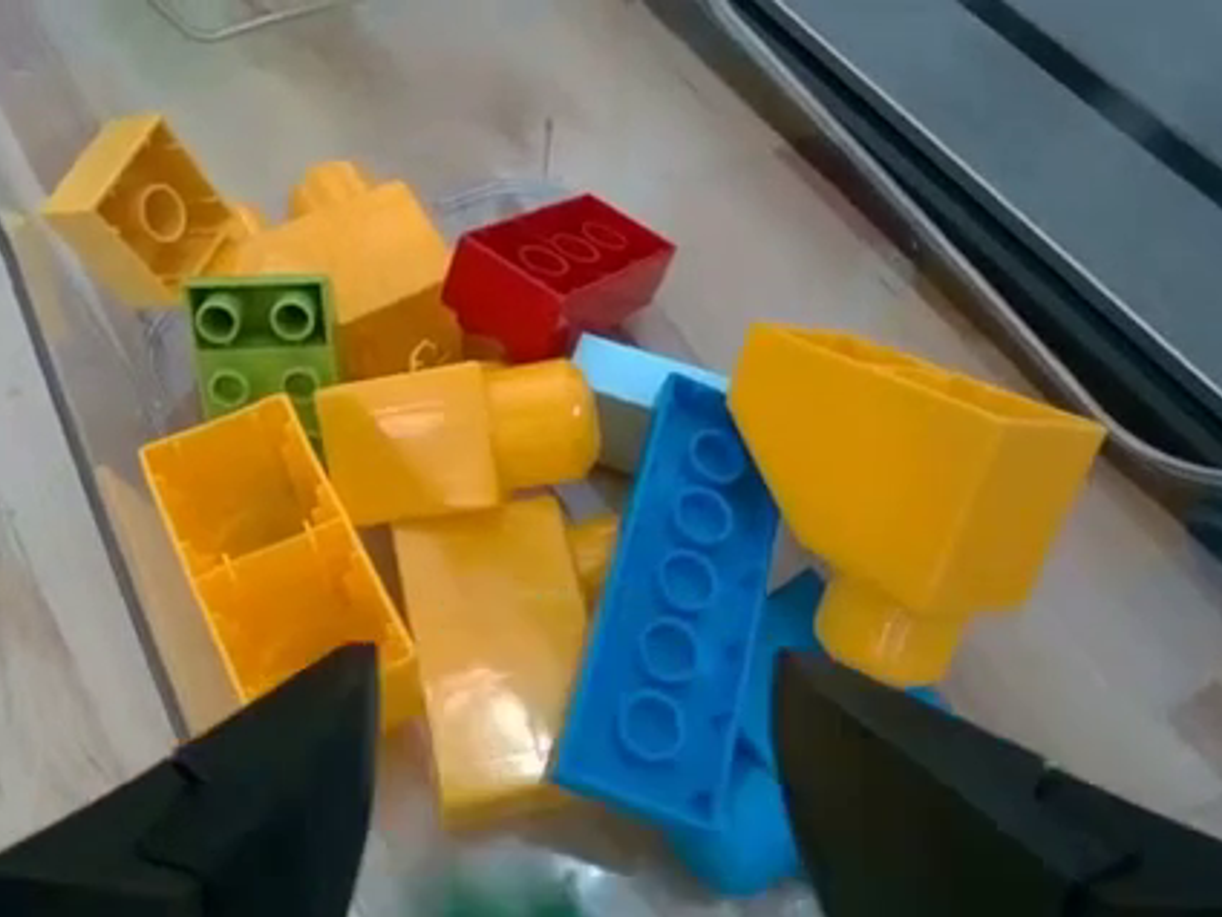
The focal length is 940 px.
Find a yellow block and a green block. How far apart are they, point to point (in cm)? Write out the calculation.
Yellow block: at (485, 560), depth ≈ 20.4 cm
Green block: at (249, 373), depth ≈ 21.2 cm
Offset across the image ≈ 6.8 cm
Depth offset = 21.2 - 20.4 = 0.8 cm
Straight-line distance = √(offset across the image² + depth offset²) = √(6.8² + 0.8²) = 6.8 cm
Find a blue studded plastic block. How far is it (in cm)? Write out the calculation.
Position in the image: (652, 716)
Edge pixels: (607, 581), (757, 624)
Span in the image = √((757 - 607)² + (624 - 581)²) = 156 px
Actual span ≈ 3.2 cm
Depth = focal length · actual span / span in the image = 940 · 3.2 / 156 = 19.3 cm
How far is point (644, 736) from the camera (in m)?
0.18
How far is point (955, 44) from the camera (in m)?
1.75
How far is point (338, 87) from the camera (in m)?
0.32
